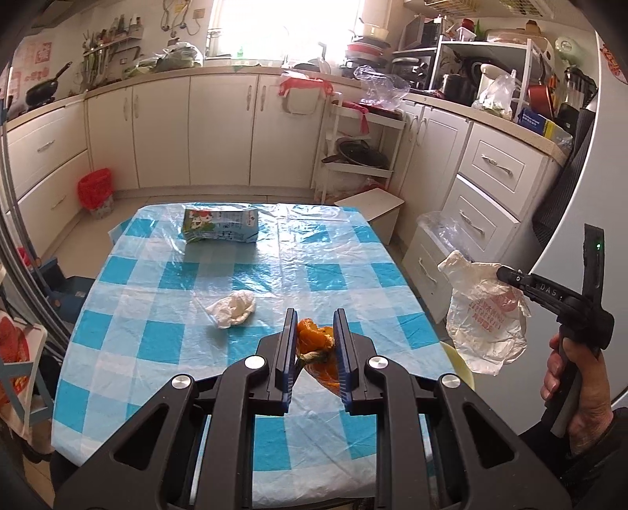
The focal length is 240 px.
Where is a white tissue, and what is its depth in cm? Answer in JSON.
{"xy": [230, 310], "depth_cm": 26.7}
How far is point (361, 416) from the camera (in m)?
0.202
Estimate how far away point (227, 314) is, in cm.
26.3
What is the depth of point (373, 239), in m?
0.462
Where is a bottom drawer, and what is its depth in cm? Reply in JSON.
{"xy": [424, 255], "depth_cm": 84.0}
